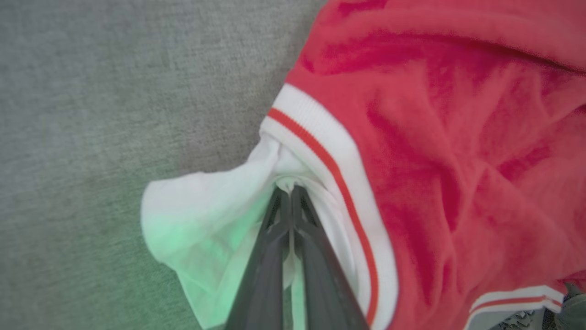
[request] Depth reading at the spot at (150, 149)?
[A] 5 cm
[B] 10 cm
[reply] [B]
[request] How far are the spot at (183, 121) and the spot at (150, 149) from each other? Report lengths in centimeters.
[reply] 2 cm
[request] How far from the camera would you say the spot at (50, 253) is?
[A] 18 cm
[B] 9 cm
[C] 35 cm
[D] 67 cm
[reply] [B]
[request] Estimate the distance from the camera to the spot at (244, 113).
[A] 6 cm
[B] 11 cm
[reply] [B]
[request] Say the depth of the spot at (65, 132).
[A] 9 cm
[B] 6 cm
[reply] [A]
